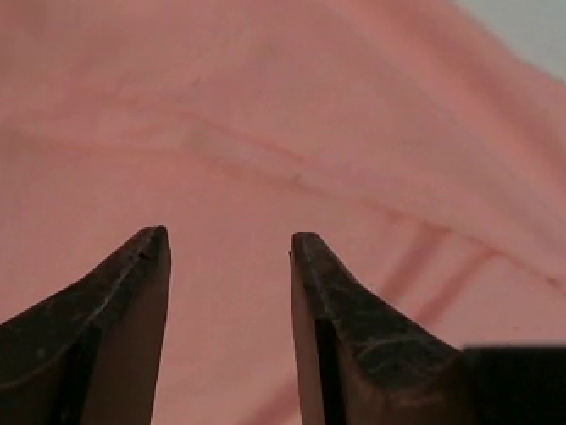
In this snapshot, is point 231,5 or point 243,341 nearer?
point 231,5

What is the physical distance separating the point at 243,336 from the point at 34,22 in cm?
15.2

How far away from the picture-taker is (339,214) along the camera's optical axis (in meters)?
0.303

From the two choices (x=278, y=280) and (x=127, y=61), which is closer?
(x=127, y=61)

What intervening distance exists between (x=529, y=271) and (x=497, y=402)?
398mm

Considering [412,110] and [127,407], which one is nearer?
[127,407]

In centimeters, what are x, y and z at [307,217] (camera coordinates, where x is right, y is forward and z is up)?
(1.0, 29.2, -0.2)

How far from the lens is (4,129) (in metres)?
0.206

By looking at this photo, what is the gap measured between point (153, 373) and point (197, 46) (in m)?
0.137

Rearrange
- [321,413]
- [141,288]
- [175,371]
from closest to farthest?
[321,413], [141,288], [175,371]

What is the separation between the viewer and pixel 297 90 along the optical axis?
0.272 m

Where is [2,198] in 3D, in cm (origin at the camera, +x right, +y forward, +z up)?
(-9.1, 21.2, 0.4)

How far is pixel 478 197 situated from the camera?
14.25 inches

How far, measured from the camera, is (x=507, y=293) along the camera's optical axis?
40.0 cm

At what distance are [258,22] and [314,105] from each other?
0.045m

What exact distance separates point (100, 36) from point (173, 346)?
12.3 cm

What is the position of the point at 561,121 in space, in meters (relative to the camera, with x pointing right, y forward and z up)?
(0.163, 0.394, 0.054)

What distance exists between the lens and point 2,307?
22.1 centimetres

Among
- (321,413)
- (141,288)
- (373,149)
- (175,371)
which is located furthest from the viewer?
(373,149)

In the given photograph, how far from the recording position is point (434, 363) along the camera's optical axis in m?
0.078

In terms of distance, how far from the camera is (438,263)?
1.161 ft

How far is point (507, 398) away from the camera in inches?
1.42

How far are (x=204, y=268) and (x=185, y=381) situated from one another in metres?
0.048
